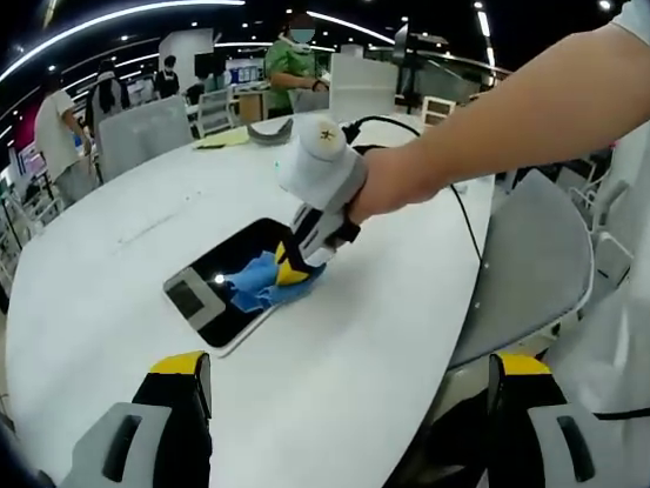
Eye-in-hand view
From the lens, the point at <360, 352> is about 26 cm away.
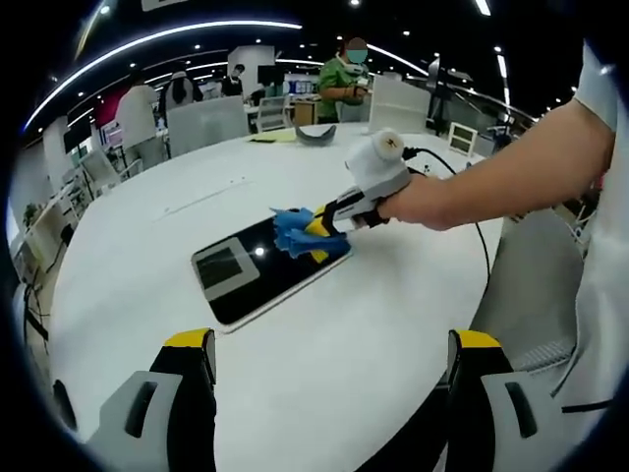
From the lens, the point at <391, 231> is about 38 cm away.
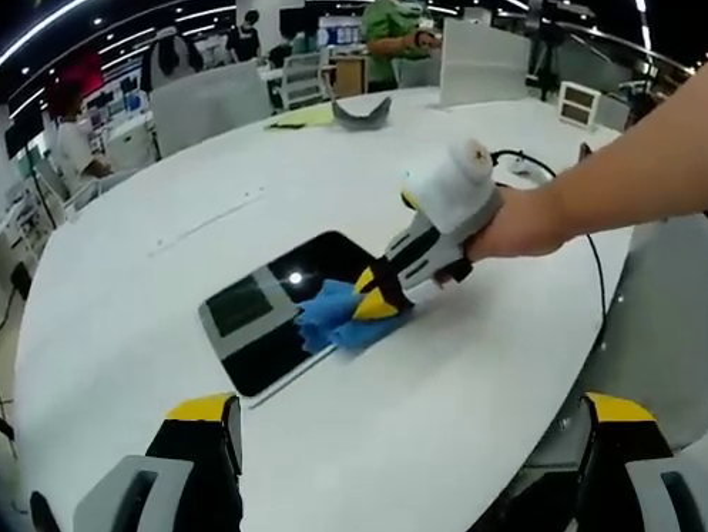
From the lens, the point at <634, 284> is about 29 cm away.
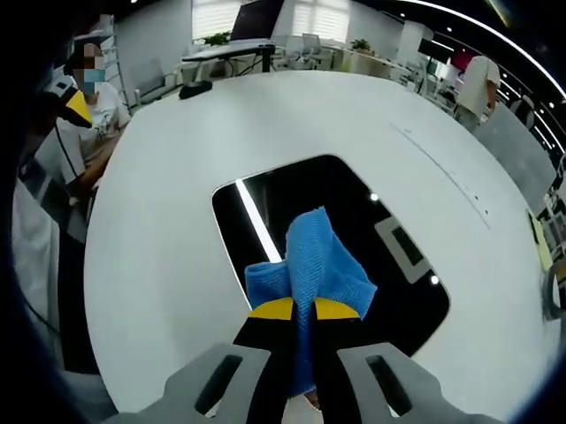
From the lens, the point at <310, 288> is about 10 cm away.
